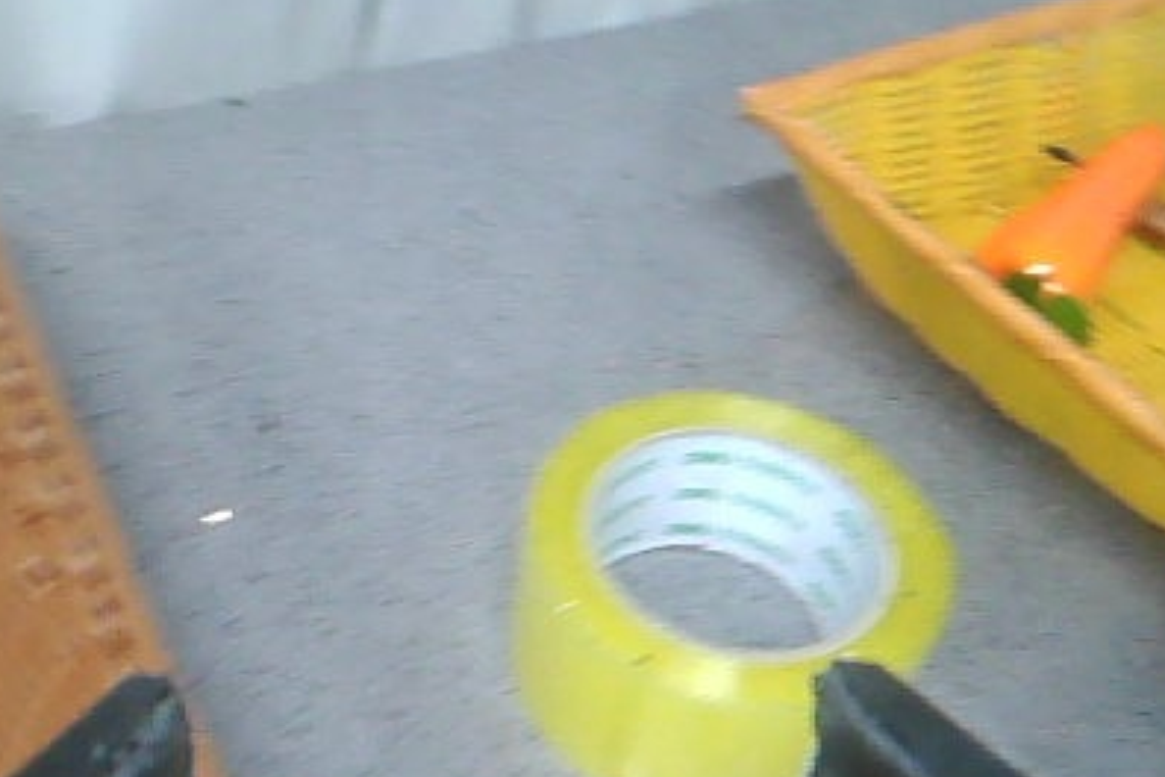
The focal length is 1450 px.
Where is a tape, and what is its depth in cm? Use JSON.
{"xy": [689, 728], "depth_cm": 34.5}
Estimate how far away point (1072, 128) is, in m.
0.572
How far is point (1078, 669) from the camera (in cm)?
41.5
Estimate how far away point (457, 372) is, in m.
0.480
